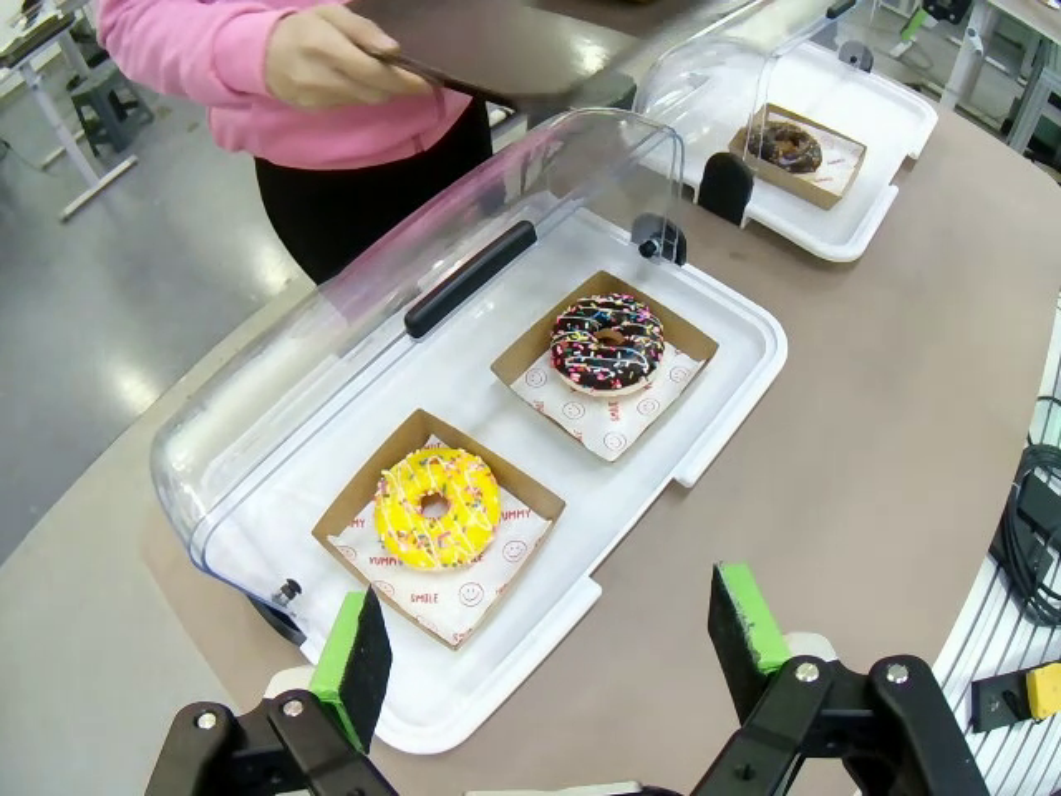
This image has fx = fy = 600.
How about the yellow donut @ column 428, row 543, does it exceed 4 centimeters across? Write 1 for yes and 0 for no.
1
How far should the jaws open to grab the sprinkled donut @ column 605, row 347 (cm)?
9.1 centimeters.
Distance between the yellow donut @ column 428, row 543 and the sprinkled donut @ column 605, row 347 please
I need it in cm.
20.4 centimeters.
